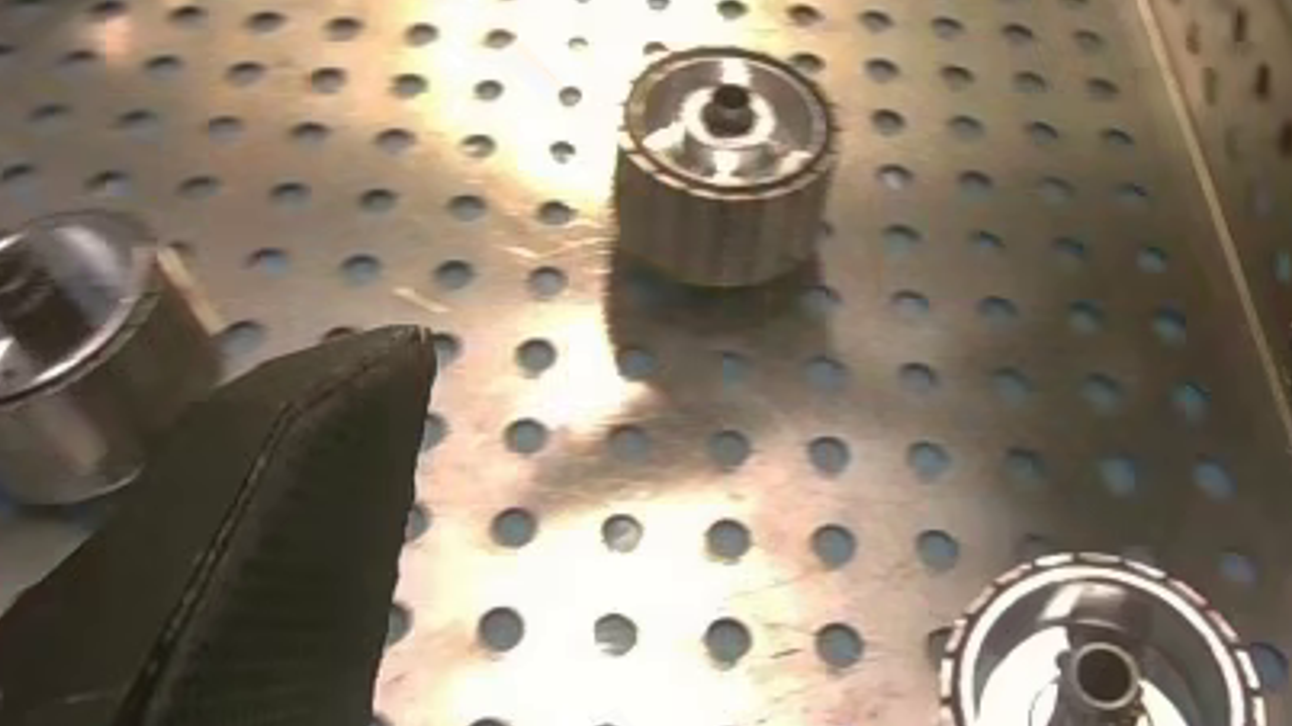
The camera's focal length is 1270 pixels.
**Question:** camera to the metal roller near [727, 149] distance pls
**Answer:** The camera depth at the metal roller near [727, 149] is 193 millimeters.

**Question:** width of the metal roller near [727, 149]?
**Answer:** To grasp the metal roller near [727, 149], the gripper must open about 33 millimeters.

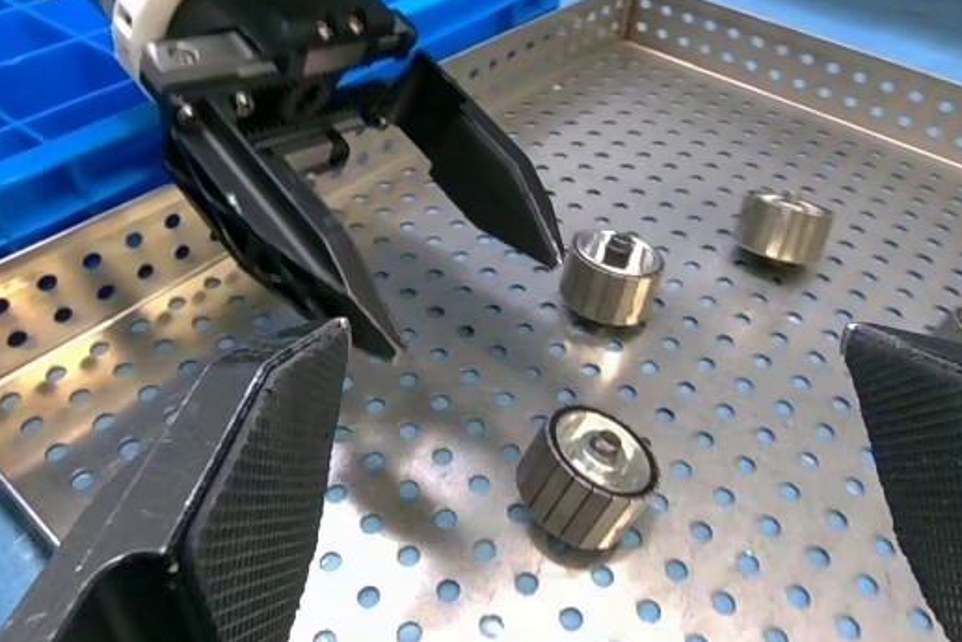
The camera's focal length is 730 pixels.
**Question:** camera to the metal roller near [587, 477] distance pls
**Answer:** The camera depth at the metal roller near [587, 477] is 189 millimeters.

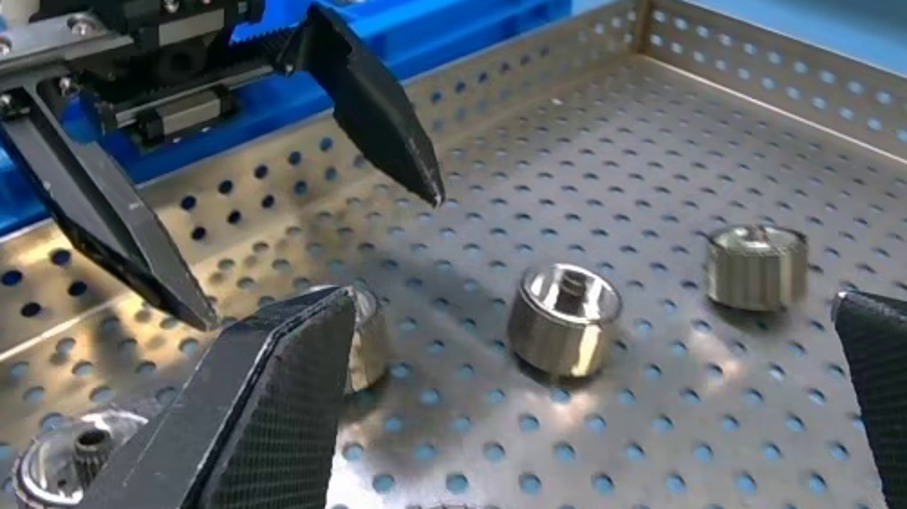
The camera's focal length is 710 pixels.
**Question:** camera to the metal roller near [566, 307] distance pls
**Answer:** The camera depth at the metal roller near [566, 307] is 230 millimeters.

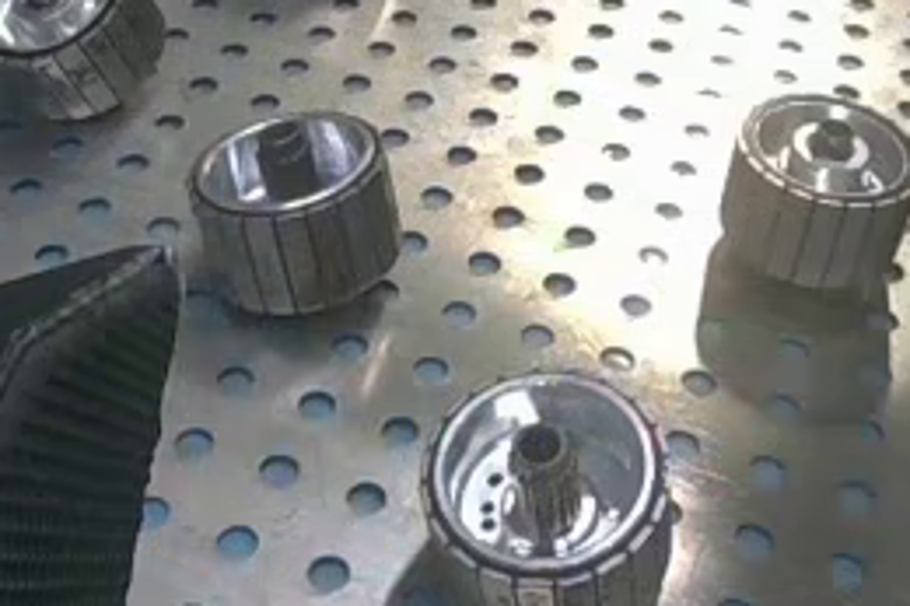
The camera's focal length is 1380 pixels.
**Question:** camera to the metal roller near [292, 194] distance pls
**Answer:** The camera depth at the metal roller near [292, 194] is 245 millimeters.

